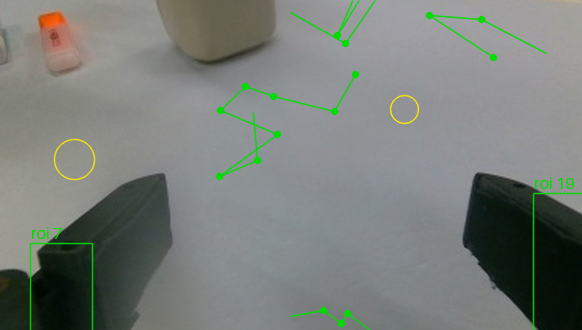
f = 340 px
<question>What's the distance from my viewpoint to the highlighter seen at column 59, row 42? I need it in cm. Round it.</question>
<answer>28 centimetres.</answer>
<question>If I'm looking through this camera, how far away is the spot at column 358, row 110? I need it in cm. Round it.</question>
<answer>21 centimetres.</answer>
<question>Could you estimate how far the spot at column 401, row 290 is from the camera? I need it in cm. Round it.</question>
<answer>13 centimetres.</answer>
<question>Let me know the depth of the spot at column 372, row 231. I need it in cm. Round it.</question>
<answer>15 centimetres.</answer>
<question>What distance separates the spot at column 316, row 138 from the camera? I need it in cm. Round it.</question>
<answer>20 centimetres.</answer>
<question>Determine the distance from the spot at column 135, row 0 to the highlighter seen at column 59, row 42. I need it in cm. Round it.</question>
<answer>14 centimetres.</answer>
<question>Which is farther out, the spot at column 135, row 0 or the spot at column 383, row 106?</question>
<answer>The spot at column 135, row 0.</answer>
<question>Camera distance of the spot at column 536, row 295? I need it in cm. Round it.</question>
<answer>7 centimetres.</answer>
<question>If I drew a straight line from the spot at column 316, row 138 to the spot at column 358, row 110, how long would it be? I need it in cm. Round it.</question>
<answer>4 centimetres.</answer>
